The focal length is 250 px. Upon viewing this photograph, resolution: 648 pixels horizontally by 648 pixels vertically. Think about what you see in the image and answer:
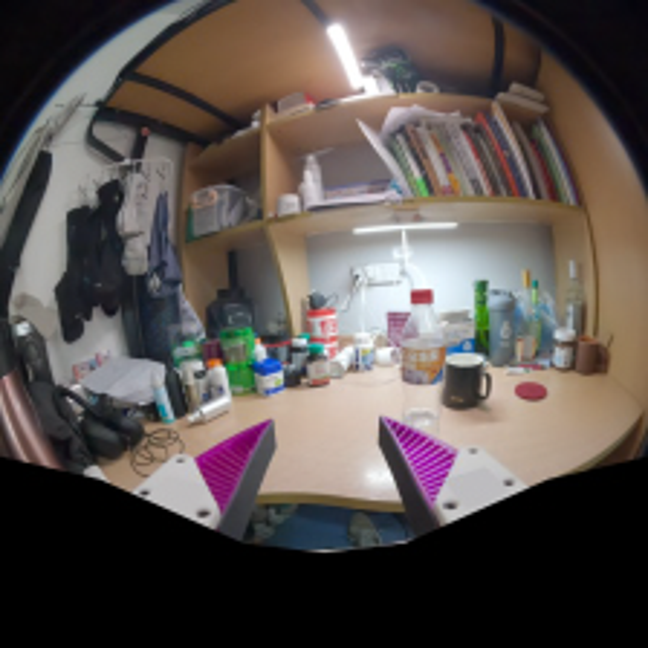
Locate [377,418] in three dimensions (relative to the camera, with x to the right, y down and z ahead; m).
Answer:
(0.105, 0.193, 0.480)

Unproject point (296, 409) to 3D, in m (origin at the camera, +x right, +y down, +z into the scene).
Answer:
(-0.066, 0.196, 0.547)

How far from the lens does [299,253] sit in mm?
870

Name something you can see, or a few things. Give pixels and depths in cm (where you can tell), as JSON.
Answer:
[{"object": "clear plastic bottle", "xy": [423, 342]}, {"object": "tabletop", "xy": [334, 435], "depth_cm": 43.1}]

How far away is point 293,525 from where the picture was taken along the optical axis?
90.5 cm

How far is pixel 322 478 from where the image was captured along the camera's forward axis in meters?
0.312

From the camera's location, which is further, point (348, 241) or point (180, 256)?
point (348, 241)

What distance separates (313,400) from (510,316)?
60.0 cm

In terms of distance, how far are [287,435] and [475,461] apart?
1.356ft

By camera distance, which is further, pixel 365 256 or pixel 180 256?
pixel 365 256

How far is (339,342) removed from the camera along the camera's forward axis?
99.7cm

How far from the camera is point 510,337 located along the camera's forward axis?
59.4 centimetres

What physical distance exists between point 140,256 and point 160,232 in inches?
4.29

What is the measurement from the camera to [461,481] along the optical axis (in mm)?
68

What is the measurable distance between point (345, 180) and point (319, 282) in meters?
0.452

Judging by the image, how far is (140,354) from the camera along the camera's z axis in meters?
0.656

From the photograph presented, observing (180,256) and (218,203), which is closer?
(218,203)

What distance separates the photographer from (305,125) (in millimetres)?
637
